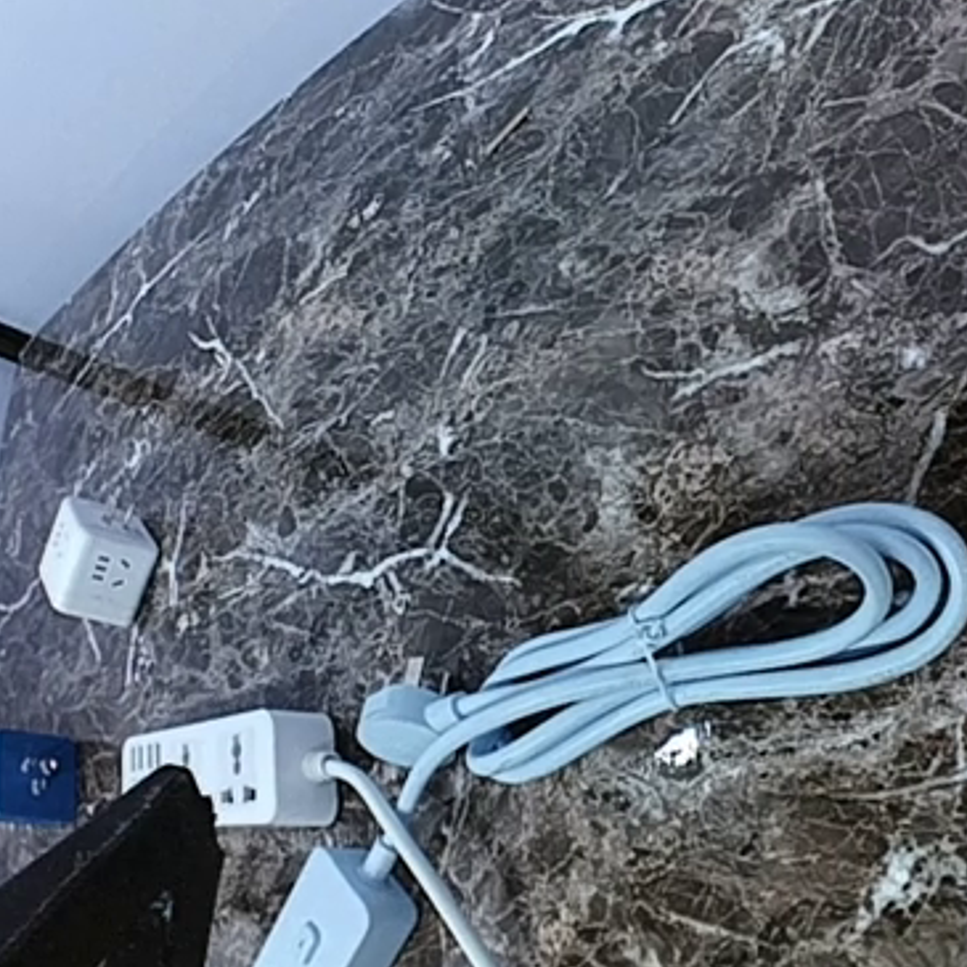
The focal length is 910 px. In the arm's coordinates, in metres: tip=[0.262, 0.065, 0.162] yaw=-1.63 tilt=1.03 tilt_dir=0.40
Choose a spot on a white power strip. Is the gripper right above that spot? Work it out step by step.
White power strip: pixel (245, 759)
Going straight down, the gripper lands at: (961, 776)
Gap right in the picture ≈ -0.278 m
Gap up in the picture ≈ 0.006 m
Picture right, in the arm's axes = (cos(yaw), sin(yaw)) = (cos(-1.63), sin(-1.63)) = (-0.059, -0.998)
Picture up, in the arm's axes = (-sin(yaw), cos(yaw)) = (0.998, -0.059)
Move = gap right * picture right + gap up * picture up = -0.278 * (-0.059, -0.998) + 0.006 * (0.998, -0.059) = (0.022, 0.277) m
Goal = tip + move = (0.262, 0.065) + (0.022, 0.277) = (0.284, 0.342) m
Length of the move = sqrt(0.022^2 + 0.277^2) = 0.278 m
Lined up (within 0.02 m)? 0.278 >= 0.02, so no
